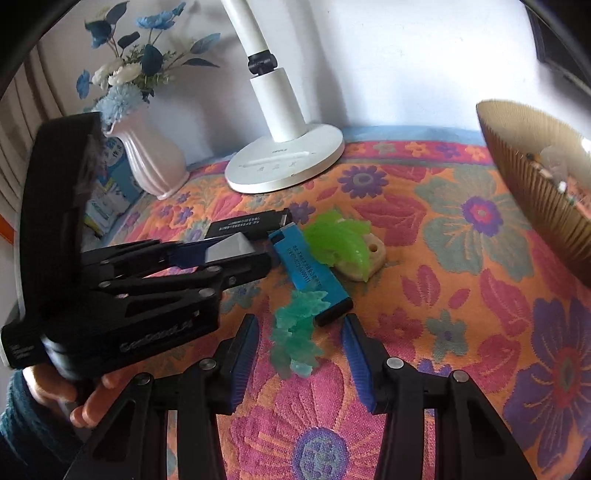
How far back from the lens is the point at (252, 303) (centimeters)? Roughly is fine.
15cm

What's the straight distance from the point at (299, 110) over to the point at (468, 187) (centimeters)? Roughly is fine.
22cm

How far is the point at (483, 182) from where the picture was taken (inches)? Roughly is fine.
6in

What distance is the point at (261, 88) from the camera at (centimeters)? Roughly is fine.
21cm

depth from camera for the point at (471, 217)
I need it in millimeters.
139mm

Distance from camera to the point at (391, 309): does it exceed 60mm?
yes

